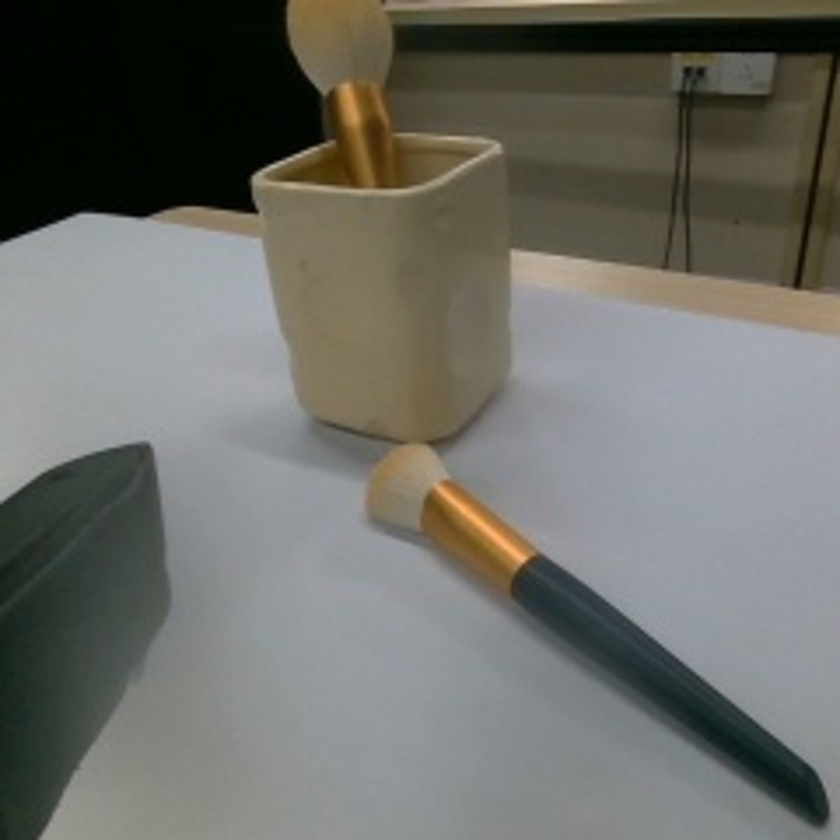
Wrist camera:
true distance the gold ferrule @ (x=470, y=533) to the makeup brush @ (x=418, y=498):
26 mm.
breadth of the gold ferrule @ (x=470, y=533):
20 mm.
